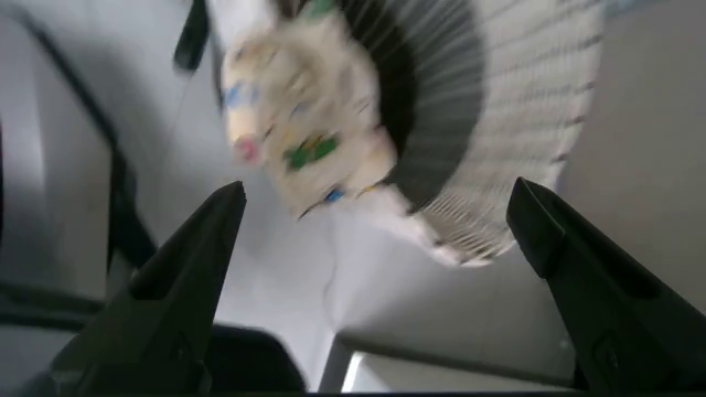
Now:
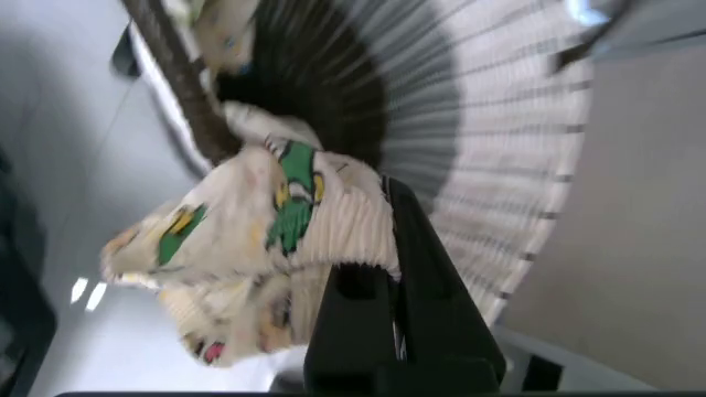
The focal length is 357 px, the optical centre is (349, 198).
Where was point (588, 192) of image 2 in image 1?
[626, 142]
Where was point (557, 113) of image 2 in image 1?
[573, 34]
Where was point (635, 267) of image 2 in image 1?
[684, 207]
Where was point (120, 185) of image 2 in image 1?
[189, 167]
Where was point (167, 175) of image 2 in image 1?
[226, 155]
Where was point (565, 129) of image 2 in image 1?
[581, 47]
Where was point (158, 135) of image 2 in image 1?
[215, 120]
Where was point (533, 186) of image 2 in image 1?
[557, 103]
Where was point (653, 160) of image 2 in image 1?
[693, 99]
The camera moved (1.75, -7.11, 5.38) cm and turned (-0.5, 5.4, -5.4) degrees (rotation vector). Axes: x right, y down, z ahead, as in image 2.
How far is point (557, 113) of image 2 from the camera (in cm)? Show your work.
In image 1: (573, 34)
Lens distortion: small
Corrected for the turn = (573, 34) rotated by (0.5, -5.4, 5.4) degrees = (543, 58)
Shift in y = 58 − 113 = -55 px
Pixels from centre = 58 − 198 = -140 px
Depth = (focal length × move down − pixels from centre × move ahead) ÷ shift = (357 × (-7.11) − (-140) × 5.38) ÷ (-55) = (-2538.27 − (-753.2)) ÷ (-55) = -1785.07 ÷ (-55) = 32.5 cm
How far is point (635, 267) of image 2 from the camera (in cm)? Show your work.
In image 1: (684, 207)
Lens distortion: too large to triangulate
Estimated depth ≈ 75.2 cm
